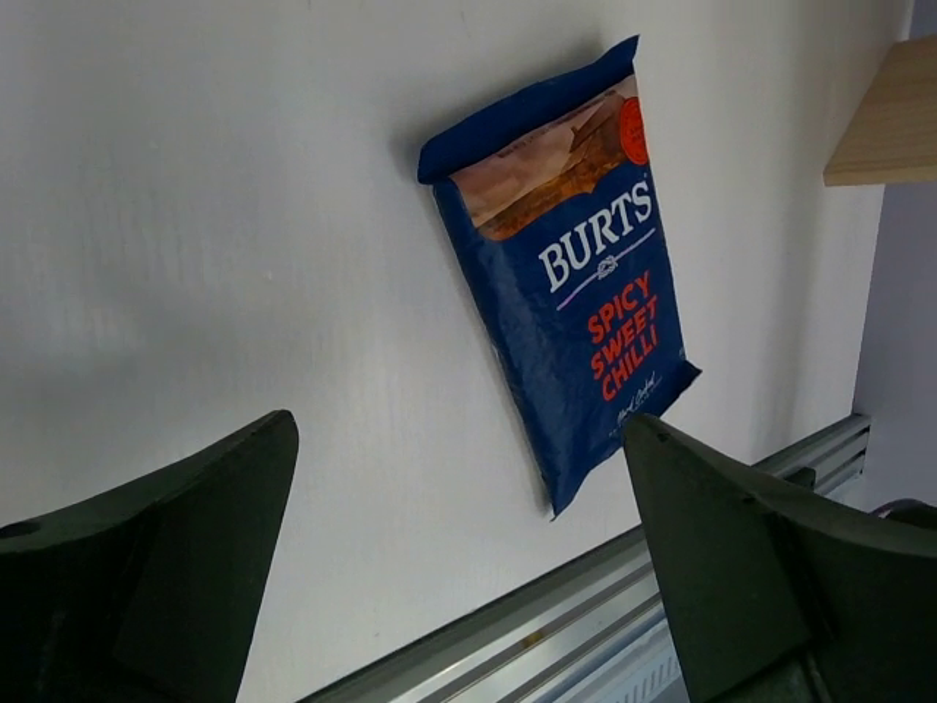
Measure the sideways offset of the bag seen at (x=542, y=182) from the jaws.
right by 3.0 cm
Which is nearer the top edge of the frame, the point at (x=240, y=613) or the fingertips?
the fingertips
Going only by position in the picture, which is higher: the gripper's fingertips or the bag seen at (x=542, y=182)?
the bag seen at (x=542, y=182)
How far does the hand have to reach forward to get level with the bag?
12.0 cm
